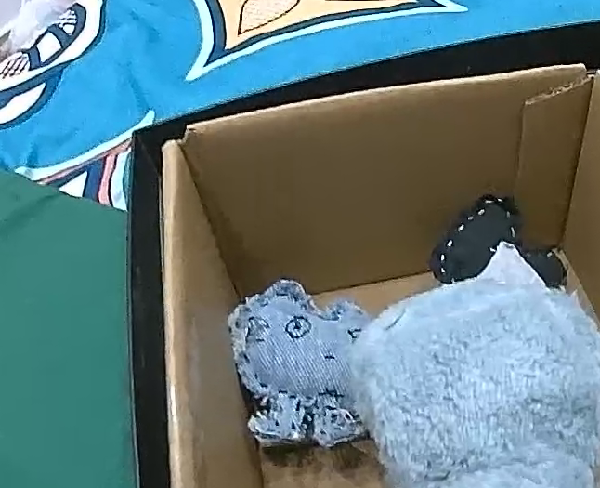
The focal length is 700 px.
(1) From the viewpoint of this shot, is point 456,431 under 40 centimetres away?
Solution: Yes
(2) Find the distance between point 512,460 and the camera. Answer in a sentence.
Solution: Point 512,460 lies at roughly 16.5 centimetres from the camera.
(3) What distance separates the fluffy blue plush at 483,425 from point 281,420? Answer in a sentence.
Solution: The Euclidean distance from the fluffy blue plush at 483,425 to point 281,420 measures 8.1 centimetres.
(4) is point 432,25 behind the dark stitched plush depth-wise
Solution: Yes
